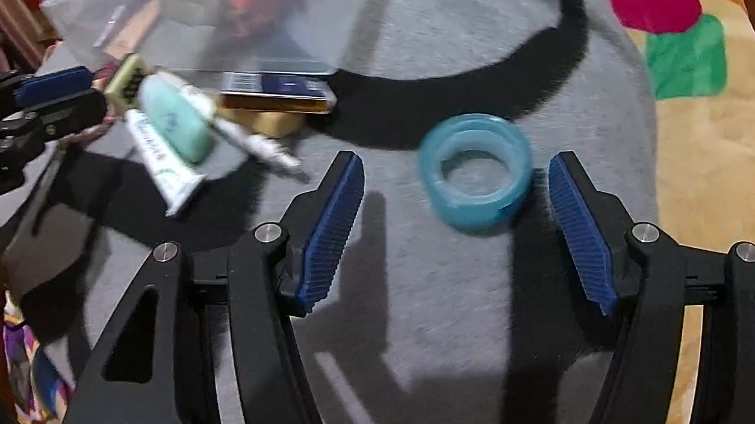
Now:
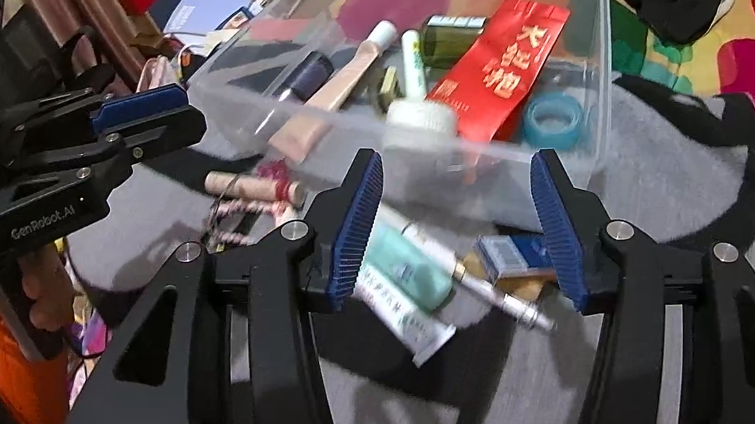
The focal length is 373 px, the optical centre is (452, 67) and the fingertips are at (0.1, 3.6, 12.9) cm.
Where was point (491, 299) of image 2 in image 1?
[238, 140]
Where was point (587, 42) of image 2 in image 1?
out of view
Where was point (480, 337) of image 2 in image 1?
[233, 187]
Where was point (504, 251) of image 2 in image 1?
[241, 79]
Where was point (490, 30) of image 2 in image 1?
out of view
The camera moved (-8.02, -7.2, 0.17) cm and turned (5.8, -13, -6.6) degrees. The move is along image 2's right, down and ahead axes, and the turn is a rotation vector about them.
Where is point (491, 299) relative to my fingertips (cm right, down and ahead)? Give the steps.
Same point in image 1: (238, 140)
Lens distortion: too large to triangulate
Depth ≈ 15.1 cm
Right of the camera ≈ 1.8 cm
Down from the camera ≈ 10.9 cm
From the fingertips = (right, down, depth) - fingertips = (1.8, 10.9, 15.1) - (0.1, 3.6, 12.9) = (1.7, 7.3, 2.2) cm
If I closed now, would that point be between the fingertips? no
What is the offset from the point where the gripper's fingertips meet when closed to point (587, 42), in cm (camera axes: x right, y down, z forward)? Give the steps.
Same point in image 1: out of view, so can't triangulate
Depth ≈ 27.2 cm
Right of the camera ≈ 10.3 cm
Down from the camera ≈ -2.0 cm
From the fingertips = (right, down, depth) - fingertips = (10.3, -2.0, 27.2) - (0.1, 3.6, 12.9) = (10.2, -5.6, 14.3) cm
If I closed now, would that point be between the fingertips? no
